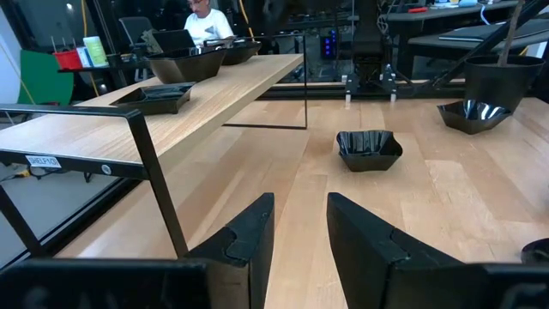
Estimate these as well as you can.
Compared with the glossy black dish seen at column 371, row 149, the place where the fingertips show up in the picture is lower.
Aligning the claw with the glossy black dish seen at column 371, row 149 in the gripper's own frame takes 130 mm right and 77 mm down.
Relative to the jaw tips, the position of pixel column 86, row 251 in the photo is lower.
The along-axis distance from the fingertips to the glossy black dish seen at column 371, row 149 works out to 300 mm.
